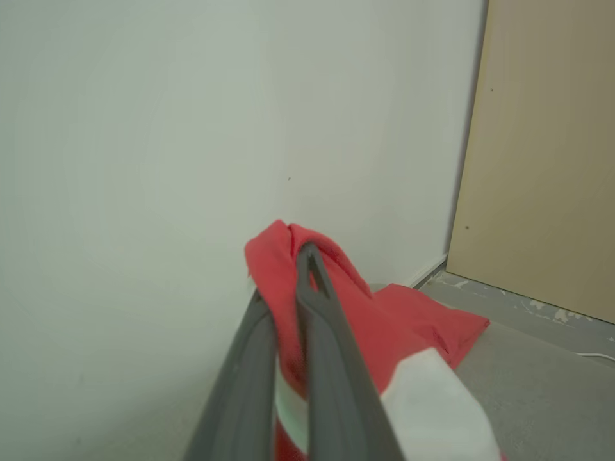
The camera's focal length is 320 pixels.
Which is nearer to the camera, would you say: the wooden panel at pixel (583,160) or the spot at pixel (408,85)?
The spot at pixel (408,85).
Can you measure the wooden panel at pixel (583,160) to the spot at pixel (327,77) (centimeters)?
Around 78.7 cm, point to point.
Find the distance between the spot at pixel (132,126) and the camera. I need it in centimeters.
34.5 cm from the camera.
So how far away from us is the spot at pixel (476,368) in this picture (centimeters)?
Around 44.0 cm.
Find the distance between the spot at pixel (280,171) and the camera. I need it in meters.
Around 0.529 m.
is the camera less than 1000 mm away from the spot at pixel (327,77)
Yes
